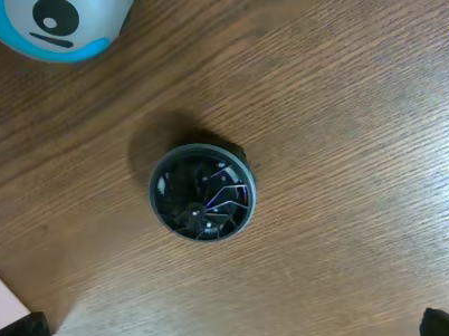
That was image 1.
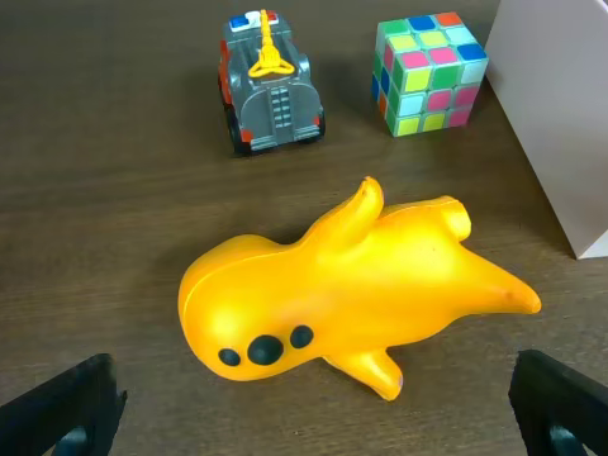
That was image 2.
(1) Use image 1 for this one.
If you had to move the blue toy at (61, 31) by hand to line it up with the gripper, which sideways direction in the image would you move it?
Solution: Right
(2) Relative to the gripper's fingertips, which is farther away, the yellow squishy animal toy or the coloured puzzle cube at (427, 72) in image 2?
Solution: The coloured puzzle cube
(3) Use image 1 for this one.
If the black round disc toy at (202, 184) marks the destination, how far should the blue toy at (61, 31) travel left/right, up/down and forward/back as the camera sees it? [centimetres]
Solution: Right: 4.5 centimeters, down: 5.0 centimeters, forward: 4.8 centimeters
